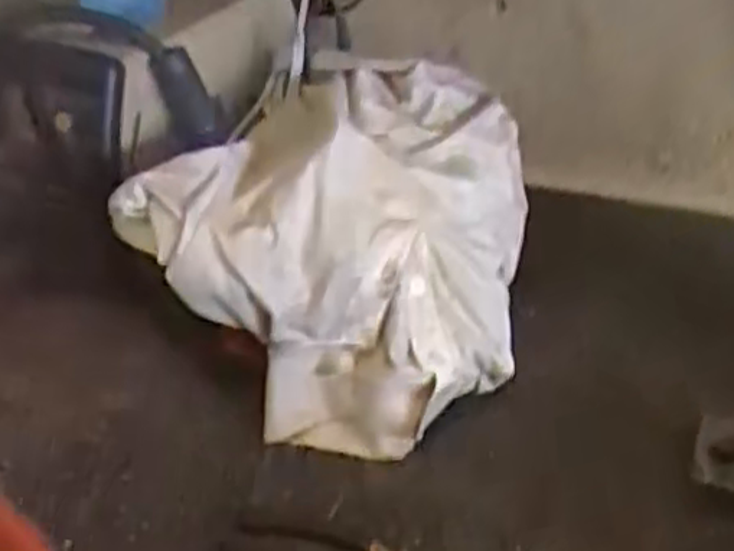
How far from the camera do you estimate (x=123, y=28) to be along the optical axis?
28.12 inches

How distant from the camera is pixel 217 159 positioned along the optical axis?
0.640 m

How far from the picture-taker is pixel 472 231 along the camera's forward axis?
69.9 cm

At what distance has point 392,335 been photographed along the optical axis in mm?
630

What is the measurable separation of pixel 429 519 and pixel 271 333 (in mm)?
163

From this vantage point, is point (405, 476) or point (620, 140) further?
point (620, 140)

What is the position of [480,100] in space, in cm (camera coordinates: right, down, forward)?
(9.1, -14.0, 73.8)

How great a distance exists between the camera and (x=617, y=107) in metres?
1.150

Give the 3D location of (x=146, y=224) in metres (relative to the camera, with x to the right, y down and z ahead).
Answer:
(-0.150, -0.035, 0.640)

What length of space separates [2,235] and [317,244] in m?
0.367

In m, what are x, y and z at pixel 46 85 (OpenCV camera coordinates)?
(-0.249, -0.148, 0.737)

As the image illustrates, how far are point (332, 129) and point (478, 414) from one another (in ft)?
0.763

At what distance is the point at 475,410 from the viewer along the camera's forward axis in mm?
680

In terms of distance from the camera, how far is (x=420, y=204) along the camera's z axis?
2.131ft

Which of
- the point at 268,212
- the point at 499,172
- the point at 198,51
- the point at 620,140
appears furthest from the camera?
the point at 620,140

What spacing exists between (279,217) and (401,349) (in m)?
0.122

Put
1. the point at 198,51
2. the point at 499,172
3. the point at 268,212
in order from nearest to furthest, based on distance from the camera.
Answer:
the point at 268,212, the point at 499,172, the point at 198,51

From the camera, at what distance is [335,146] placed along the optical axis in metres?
0.648

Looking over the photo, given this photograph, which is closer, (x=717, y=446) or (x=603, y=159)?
(x=717, y=446)

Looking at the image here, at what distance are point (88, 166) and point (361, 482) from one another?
323mm

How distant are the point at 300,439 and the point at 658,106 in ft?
2.425

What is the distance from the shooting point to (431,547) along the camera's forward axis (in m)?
0.605
